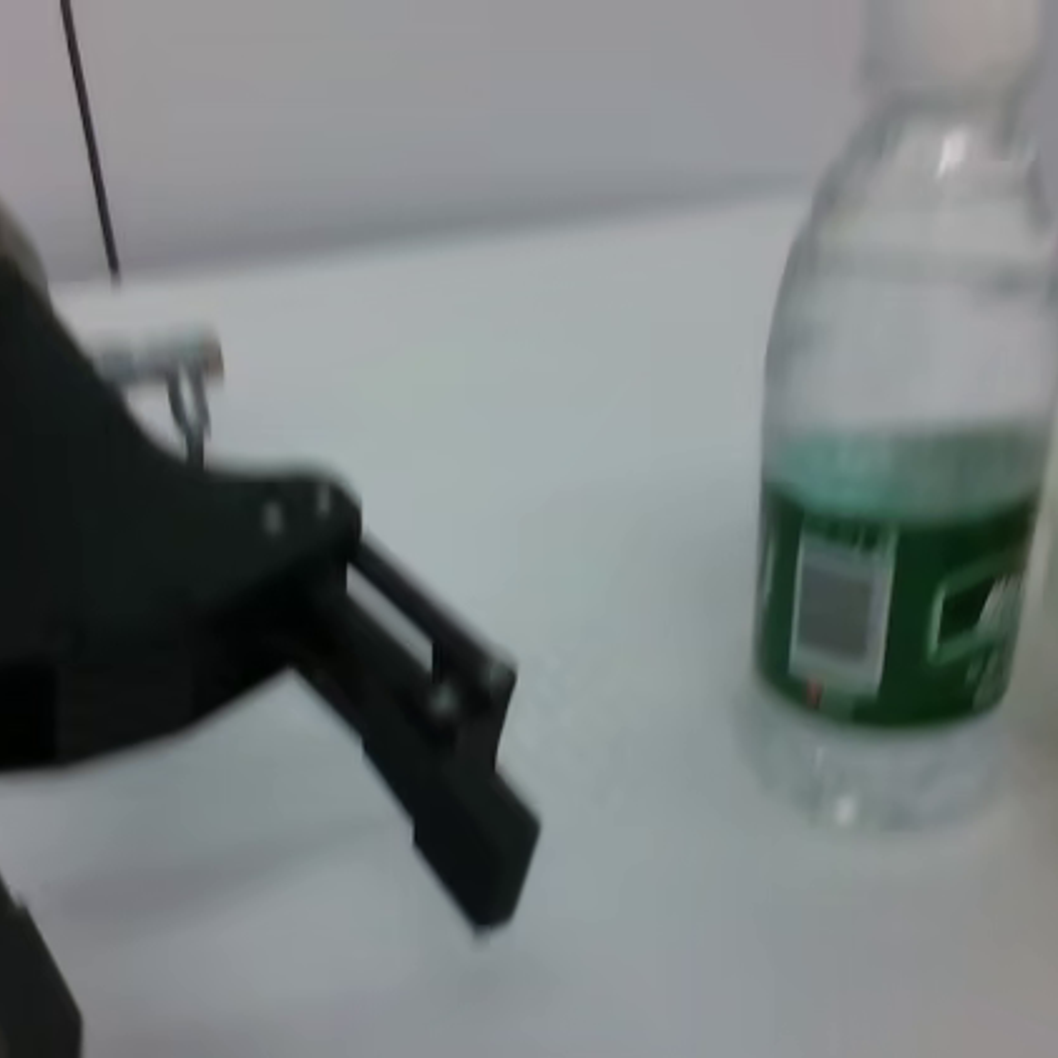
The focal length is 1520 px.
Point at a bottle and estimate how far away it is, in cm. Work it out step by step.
Pixel: (918, 340)
Opposite edges: (768, 405), (1051, 419)
Size in pixels = √((1051 − 768)² + (419 − 405)²) = 283 px
Actual size ≈ 5.7 cm
Depth = focal length × actual size / size in pixels = 1520 × 5.7 / 283 = 30.6 cm
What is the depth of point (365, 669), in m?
0.234
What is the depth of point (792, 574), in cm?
33.1
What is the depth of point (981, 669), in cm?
33.4
